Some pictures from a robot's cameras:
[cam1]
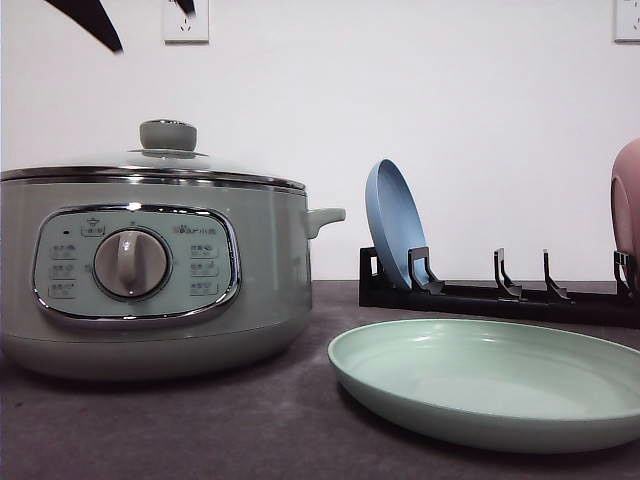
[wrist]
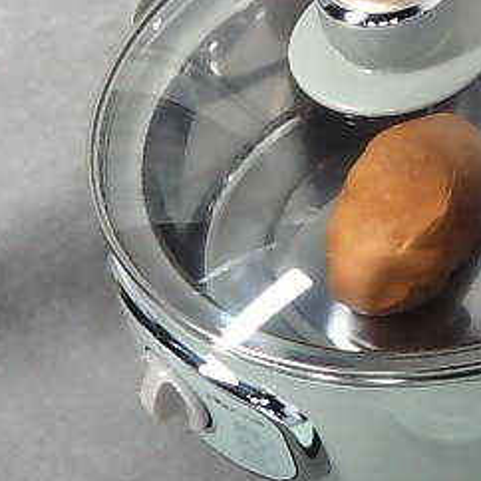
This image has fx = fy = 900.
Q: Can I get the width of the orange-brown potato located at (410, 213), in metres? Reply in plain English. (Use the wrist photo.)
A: Somewhere near 0.062 meters.
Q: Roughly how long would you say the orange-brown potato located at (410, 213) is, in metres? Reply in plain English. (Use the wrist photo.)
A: Approximately 0.090 meters.
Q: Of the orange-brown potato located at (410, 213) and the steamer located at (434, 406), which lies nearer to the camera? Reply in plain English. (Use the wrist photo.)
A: Going with the steamer.
